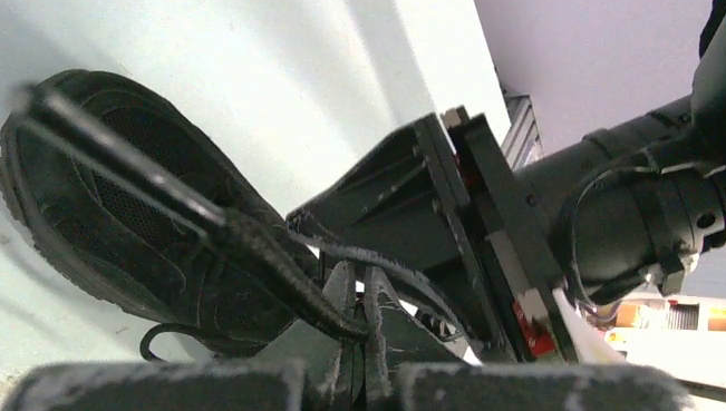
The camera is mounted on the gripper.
Could you tell me how far apart the surface at (622, 329) and the surface at (5, 385) really are?
approximately 374.9 cm
What's the straight distance from the surface at (567, 56) over to the surface at (50, 47)?
approximately 64.8 cm
Which of the surface at (243, 124) and the surface at (622, 329) is the camera farther from?
the surface at (622, 329)
From where the camera sits, does the surface at (50, 47) lie nearer than the surface at (567, 56)?
yes
Depth estimate for the surface at (5, 385), please.
approximately 22.9 cm
Tell me how far into the scene the surface at (374, 257) sits, measured from the camera.
approximately 19.0 cm
Based on this photo, what's the distance between the surface at (243, 124) and the surface at (175, 352)?
approximately 15.8 cm
Does the surface at (175, 352) sit beyond the 20 cm mark from the camera?
yes
